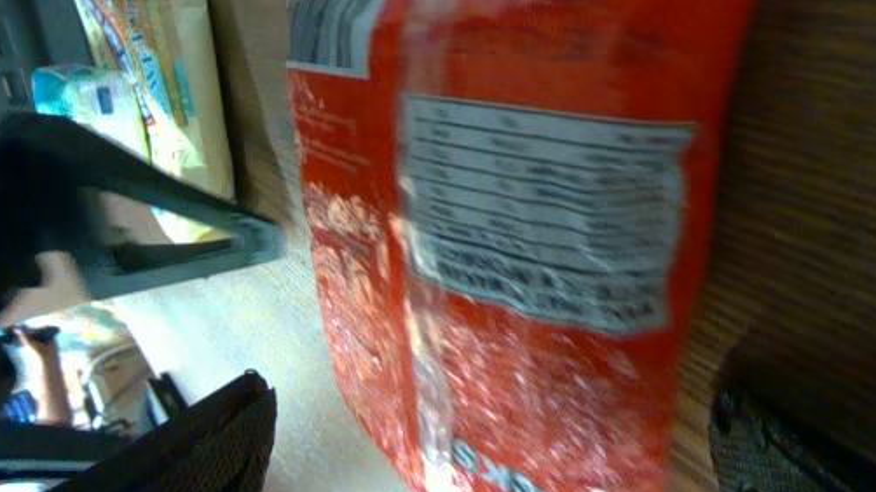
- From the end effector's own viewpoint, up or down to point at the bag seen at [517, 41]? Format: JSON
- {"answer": "up"}
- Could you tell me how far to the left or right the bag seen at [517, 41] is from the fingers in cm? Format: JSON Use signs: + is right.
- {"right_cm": 0.4}
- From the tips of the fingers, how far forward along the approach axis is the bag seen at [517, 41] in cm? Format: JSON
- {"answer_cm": 0.9}
